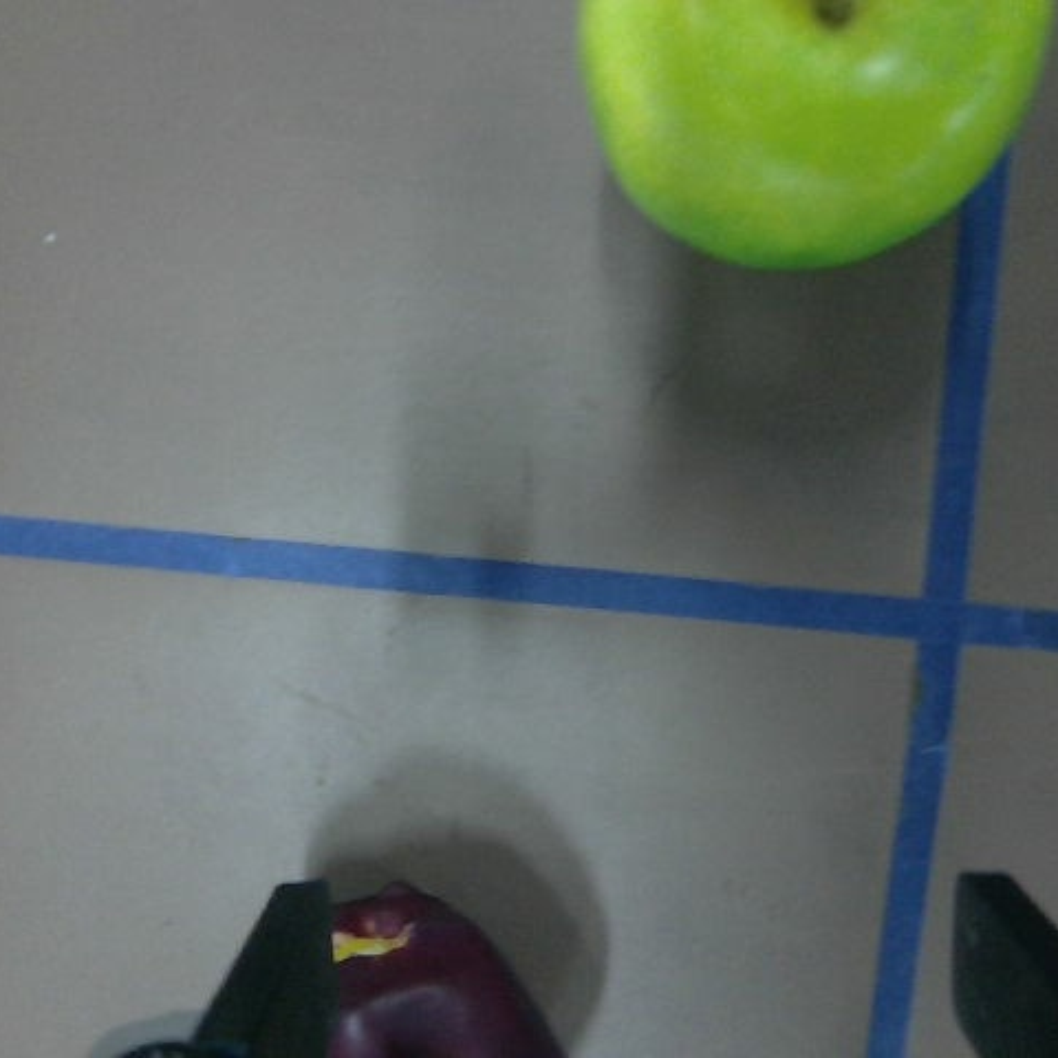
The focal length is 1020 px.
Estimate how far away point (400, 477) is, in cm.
24.1
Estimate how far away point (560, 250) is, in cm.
23.1
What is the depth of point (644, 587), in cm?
24.3
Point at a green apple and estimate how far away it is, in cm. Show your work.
Position in the image: (794, 133)
Endpoints: (600, 134), (1015, 134)
Apparent size = 1015 - 600 = 415 px
Physical size: about 7.0 cm
Distance = focal length * physical size / apparent size = 1020 * 7.0 / 415 = 17.2 cm
